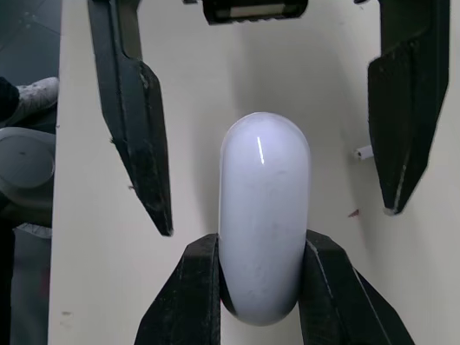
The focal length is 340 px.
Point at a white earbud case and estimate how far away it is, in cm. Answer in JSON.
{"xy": [264, 216], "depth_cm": 7.3}
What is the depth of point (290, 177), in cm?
7.5
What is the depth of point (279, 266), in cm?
7.6
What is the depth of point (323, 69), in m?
0.205
